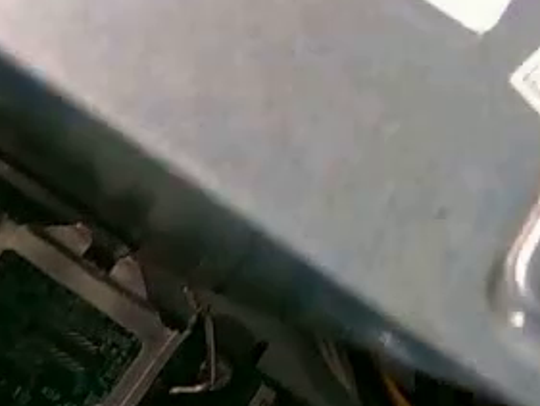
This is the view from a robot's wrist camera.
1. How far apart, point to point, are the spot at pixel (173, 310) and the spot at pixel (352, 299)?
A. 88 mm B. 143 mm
B. 143 mm
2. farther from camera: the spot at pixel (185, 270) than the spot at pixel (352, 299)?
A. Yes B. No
A. Yes
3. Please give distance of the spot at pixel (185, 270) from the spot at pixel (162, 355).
21 mm.
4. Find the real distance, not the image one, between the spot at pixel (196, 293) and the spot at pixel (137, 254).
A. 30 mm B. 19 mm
B. 19 mm
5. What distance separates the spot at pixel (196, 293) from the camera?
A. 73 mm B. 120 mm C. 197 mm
C. 197 mm
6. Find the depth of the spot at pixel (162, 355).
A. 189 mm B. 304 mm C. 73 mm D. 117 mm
A. 189 mm
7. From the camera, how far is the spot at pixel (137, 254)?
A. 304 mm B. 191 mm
B. 191 mm
